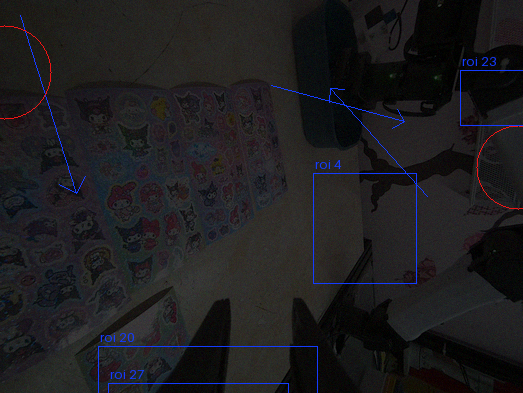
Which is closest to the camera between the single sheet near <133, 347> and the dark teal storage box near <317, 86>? single sheet
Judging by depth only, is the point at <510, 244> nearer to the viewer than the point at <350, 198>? Yes
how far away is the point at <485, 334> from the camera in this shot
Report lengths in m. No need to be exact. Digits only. 0.67
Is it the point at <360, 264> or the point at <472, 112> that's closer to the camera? point at <472, 112>
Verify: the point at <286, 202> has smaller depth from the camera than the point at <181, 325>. No
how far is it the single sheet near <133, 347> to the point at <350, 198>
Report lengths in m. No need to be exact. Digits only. 0.58
